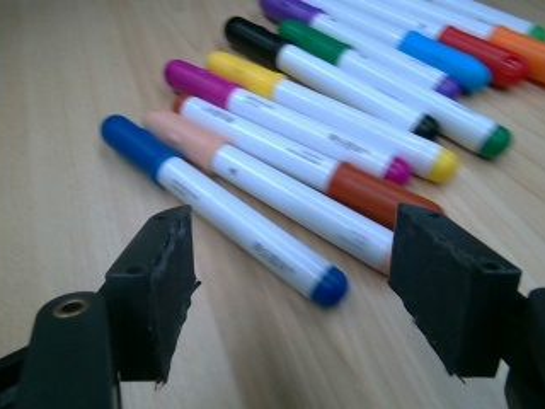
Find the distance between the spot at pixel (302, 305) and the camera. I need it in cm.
13.8
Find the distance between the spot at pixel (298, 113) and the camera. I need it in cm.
17.3
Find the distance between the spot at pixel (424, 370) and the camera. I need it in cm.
12.5
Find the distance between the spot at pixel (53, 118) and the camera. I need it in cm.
19.6
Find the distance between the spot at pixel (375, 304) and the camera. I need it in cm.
13.7
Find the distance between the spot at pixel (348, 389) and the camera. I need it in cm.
12.2
